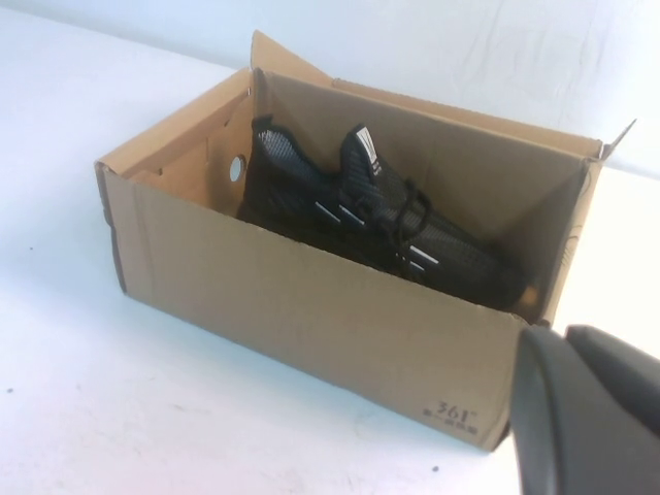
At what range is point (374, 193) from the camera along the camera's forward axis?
0.488 meters

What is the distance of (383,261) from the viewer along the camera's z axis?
491 mm

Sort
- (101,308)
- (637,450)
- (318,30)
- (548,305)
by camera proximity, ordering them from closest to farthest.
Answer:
(637,450)
(548,305)
(101,308)
(318,30)

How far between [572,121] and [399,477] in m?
0.460

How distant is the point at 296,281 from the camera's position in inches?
15.50

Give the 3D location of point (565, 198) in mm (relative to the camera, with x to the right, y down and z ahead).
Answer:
(191, -44, 488)

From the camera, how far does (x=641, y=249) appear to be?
22.55 inches

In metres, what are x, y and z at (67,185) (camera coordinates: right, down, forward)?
(-0.260, -0.071, 0.641)

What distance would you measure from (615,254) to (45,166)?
57.7 cm

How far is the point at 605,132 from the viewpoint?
667 millimetres

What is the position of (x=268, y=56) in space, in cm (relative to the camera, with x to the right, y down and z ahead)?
(-4.9, -18.3, 57.5)

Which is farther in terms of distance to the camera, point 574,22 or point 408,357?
point 574,22

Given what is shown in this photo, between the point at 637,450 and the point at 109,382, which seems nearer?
the point at 637,450

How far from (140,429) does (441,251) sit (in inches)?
10.00

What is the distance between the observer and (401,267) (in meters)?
0.483

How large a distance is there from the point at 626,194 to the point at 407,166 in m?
0.249

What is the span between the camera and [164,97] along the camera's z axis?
2.614 ft

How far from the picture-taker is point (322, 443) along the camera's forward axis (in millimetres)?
410

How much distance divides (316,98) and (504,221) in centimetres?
20.0

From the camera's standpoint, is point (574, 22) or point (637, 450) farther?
point (574, 22)

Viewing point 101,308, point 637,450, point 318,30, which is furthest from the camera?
point 318,30

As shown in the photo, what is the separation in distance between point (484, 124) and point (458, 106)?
0.066 m

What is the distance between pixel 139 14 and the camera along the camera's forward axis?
0.907 metres
